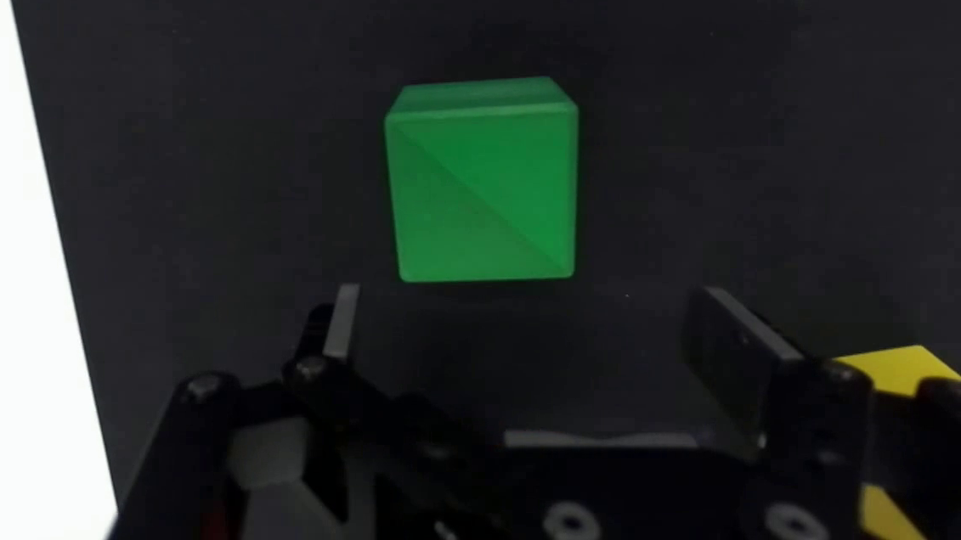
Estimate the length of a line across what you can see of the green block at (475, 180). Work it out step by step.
True span: about 5.0 cm
Edge pixels: (389, 183), (577, 177)
Span in pixels = sqrt((577 - 389)^2 + (183 - 177)^2) = 188 px
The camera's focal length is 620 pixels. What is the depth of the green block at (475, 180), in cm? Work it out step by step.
Depth = focal length * true span / span in pixels = 620 * 5.0 / 188 = 16.5 cm
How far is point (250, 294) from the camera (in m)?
0.257
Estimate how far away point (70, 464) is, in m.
0.310
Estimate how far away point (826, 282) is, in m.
0.234
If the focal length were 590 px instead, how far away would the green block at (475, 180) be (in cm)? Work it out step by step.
Depth = focal length * true span / span in pixels = 590 * 5.0 / 188 = 15.7 cm
